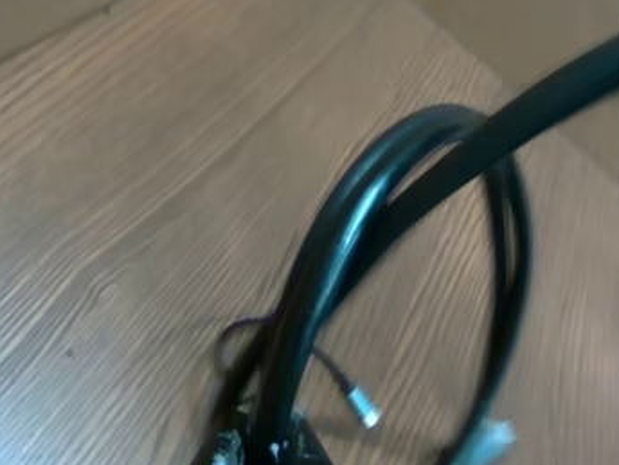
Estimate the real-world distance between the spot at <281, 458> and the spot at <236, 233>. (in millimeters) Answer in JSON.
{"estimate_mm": 385}
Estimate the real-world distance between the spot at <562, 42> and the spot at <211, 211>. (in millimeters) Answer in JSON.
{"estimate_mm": 586}
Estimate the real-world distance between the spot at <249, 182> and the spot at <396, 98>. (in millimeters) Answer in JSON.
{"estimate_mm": 267}
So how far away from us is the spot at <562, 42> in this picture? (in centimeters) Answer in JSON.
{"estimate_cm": 79.8}
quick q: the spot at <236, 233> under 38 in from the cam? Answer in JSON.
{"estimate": true}
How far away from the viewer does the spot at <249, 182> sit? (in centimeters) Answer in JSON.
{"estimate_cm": 49.2}
